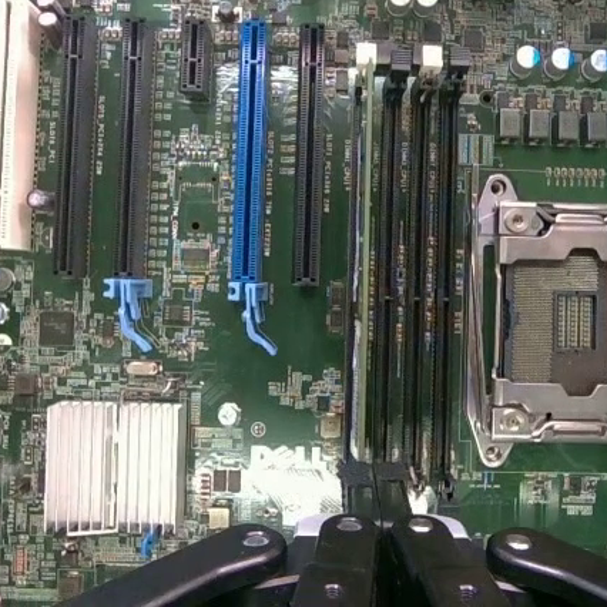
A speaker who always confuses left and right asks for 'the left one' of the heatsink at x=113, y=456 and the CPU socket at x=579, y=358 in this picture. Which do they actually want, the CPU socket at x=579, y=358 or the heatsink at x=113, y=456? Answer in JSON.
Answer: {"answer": "the CPU socket"}
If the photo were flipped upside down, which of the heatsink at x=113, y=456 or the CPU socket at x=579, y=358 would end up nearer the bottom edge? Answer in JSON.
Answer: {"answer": "the CPU socket"}
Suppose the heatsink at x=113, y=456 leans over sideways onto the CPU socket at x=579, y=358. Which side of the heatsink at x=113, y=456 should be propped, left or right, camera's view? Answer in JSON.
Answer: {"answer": "right"}
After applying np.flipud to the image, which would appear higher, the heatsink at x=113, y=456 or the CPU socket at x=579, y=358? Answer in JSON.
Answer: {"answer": "the heatsink"}
